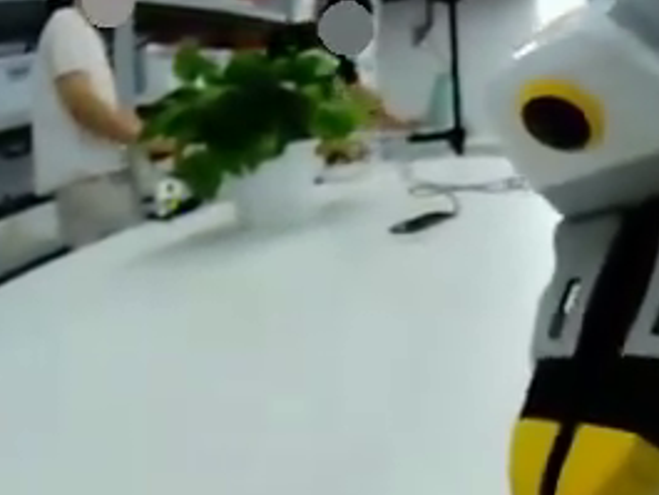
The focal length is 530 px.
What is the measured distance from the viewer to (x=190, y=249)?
78.7cm

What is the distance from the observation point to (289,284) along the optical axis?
49.7cm

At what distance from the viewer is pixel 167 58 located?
2589mm

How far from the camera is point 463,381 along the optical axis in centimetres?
26.1

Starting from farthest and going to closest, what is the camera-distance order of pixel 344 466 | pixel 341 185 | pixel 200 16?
pixel 200 16 > pixel 341 185 > pixel 344 466

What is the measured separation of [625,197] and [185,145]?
74.4 centimetres

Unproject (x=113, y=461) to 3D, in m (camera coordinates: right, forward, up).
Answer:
(-0.121, 0.246, -0.099)

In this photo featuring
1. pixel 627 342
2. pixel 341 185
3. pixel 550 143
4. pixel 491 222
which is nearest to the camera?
pixel 627 342

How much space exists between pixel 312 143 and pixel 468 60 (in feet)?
13.97

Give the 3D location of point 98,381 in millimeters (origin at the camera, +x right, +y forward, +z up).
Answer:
(-176, 355, -83)

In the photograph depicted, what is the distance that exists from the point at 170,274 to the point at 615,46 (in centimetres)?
60.1

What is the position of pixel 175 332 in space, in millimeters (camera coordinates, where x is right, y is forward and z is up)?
(-131, 426, -62)

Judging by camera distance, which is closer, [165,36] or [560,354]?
[560,354]

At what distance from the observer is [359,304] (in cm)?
40.7

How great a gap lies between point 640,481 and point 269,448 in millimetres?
169

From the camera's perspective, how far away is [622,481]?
109mm

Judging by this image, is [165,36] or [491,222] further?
[165,36]

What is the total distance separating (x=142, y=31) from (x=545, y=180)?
3.15m

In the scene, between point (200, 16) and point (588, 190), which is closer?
point (588, 190)

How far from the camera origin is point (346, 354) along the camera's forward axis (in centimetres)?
31.9

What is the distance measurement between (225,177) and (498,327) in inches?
23.23

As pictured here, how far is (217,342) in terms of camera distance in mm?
383

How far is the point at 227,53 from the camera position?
3.10 metres
